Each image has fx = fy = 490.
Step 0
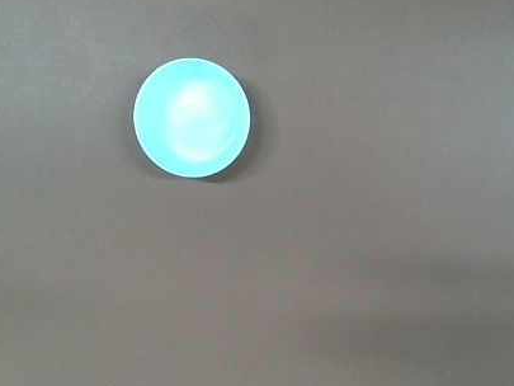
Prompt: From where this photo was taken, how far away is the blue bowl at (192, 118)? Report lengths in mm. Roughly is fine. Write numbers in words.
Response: Five hundred forty-three millimetres

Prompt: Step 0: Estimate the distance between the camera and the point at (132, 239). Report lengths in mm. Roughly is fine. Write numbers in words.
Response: Five hundred fifty-nine millimetres

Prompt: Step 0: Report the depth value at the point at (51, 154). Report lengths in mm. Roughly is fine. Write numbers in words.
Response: Five hundred fifty-three millimetres

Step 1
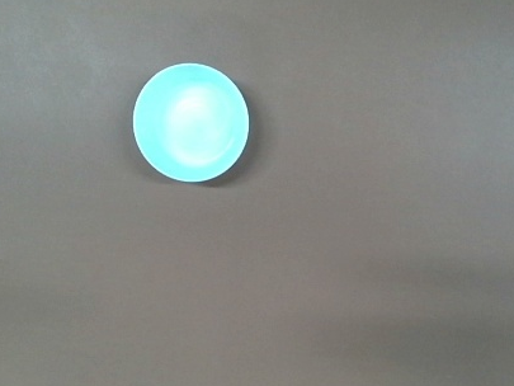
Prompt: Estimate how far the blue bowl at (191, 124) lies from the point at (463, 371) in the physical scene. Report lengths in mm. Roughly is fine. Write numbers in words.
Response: Four hundred twenty-five millimetres

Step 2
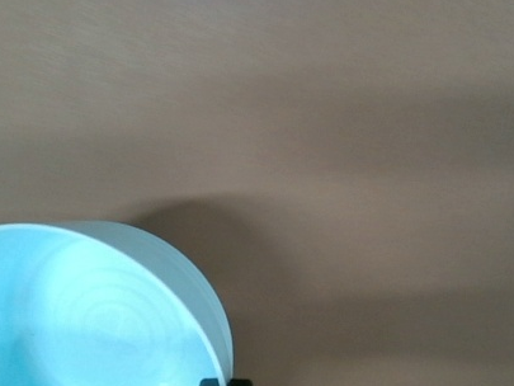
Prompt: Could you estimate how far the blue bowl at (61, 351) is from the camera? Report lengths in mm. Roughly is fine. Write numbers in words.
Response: One hundred ninety-four millimetres

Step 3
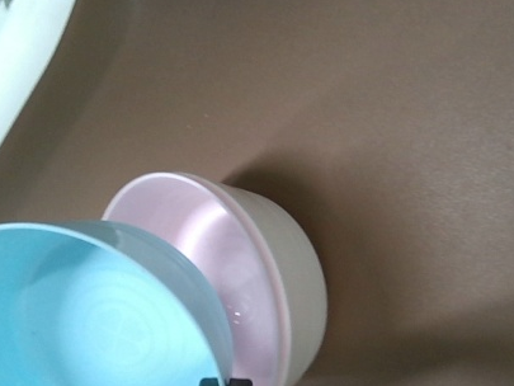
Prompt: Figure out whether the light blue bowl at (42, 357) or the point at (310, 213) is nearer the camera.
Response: The light blue bowl at (42, 357)

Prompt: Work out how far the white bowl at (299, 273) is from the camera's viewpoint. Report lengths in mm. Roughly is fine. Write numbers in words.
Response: Two hundred four millimetres

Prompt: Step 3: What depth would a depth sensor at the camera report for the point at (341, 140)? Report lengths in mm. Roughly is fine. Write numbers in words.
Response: Two hundred thirteen millimetres

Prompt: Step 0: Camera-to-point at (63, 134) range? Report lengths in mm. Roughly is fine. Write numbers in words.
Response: Five hundred fifty-one millimetres

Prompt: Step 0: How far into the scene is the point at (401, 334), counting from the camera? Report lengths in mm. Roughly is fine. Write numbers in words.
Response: Five hundred sixty millimetres

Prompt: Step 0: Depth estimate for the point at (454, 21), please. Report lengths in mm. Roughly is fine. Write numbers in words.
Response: Five hundred thirty-one millimetres

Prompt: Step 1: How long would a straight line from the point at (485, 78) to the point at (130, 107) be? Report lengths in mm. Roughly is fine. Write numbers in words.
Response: Three hundred eighty-eight millimetres

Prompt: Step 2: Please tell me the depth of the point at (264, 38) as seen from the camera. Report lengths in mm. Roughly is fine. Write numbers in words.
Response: One hundred ninety-seven millimetres

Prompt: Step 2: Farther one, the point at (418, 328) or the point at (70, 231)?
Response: The point at (418, 328)

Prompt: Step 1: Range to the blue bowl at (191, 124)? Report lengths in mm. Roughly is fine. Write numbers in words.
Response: Five hundred forty-four millimetres

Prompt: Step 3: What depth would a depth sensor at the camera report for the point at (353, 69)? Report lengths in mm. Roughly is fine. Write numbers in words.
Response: Two hundred eight millimetres

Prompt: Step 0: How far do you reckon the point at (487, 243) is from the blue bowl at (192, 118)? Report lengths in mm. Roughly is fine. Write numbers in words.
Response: Three hundred fifty-nine millimetres

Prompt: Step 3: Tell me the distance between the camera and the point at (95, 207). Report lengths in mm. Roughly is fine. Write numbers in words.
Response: Three hundred forty-four millimetres

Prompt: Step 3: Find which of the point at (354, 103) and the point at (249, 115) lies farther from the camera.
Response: The point at (249, 115)

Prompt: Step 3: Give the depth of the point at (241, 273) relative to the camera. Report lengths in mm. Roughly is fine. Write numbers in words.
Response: Two hundred twenty-nine millimetres

